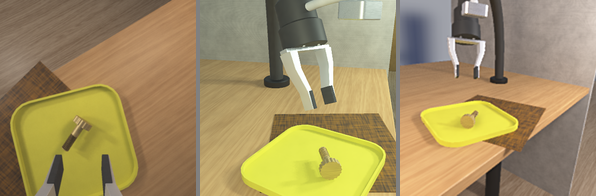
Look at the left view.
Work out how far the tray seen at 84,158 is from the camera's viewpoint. 10.2 inches
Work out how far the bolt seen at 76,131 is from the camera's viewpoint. 9.2 inches
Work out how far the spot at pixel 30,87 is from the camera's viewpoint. 10.0 inches
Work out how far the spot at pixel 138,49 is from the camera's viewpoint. 11.6 inches
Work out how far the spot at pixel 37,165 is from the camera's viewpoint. 9.7 inches
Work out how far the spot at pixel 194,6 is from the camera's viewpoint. 12.6 inches
